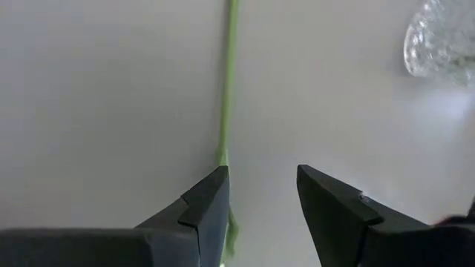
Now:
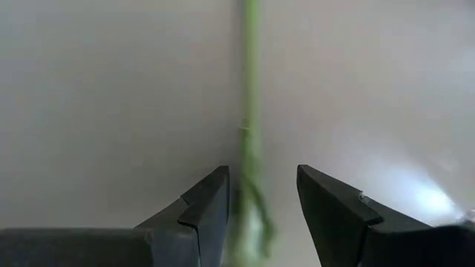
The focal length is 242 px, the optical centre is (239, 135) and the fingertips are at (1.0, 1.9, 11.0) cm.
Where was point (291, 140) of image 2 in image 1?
[256, 159]
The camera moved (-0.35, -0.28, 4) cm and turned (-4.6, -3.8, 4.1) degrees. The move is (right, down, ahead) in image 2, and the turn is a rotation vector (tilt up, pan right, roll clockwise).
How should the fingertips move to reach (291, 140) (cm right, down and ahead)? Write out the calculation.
Match in image 1: (256, 159)
Lens distortion: small
With the camera's turn undone = (256, 159) rotated by (4.6, 3.8, -4.1) degrees = (273, 138)
Shift in x = 273 − 291 = -18 px
Pixels from centre = 273 − 239 = 34 px
Depth = (focal length × move right − pixels from centre × move ahead) ÷ shift = (242 × (-0.35) − 34 × 4) ÷ (-18) = (-84.7 − 136) ÷ (-18) = -220.7 ÷ (-18) = 12.3 cm
Right of the camera = (x − centre x) × depth ÷ focal length = (291 − 239) × 12.3 ÷ 242 = 2.6 cm
Down from the camera = (y − centre y) × depth ÷ focal length = (140 − 135) × 12.3 ÷ 242 = 0.3 cm
From the fingertips = (right, down, depth) − fingertips = (2.6, 0.3, 12.3) − (1.0, 1.9, 11.0) = (1.6, -1.6, 1.3) cm
Would the fingertips close on that exact spot? no
